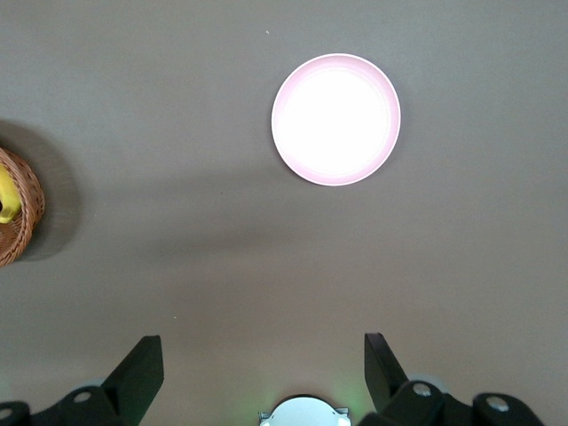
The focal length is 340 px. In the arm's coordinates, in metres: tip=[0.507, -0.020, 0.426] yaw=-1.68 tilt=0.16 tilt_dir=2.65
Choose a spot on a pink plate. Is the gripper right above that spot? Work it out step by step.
Pink plate: at (336, 120)
Spot straight below the gripper: (292, 183)
Gap right in the picture ≈ 0.070 m
Gap up in the picture ≈ 0.101 m
Picture right, in the arm's axes = (cos(yaw), sin(yaw)) = (cos(-1.68), sin(-1.68)) = (-0.109, -0.994)
Picture up, in the arm's axes = (-sin(yaw), cos(yaw)) = (0.994, -0.109)
Move = gap right · picture right + gap up · picture up = 0.070 · (-0.109, -0.994) + 0.101 · (0.994, -0.109) = (0.093, -0.081) m
Target = tip + move = (0.507, -0.020) + (0.093, -0.081) = (0.600, -0.101) m
Length of the move = √(0.093² + (-0.081)²) = 0.123 m
Lined up (within 0.02 m)? 0.123 ≥ 0.02, so no
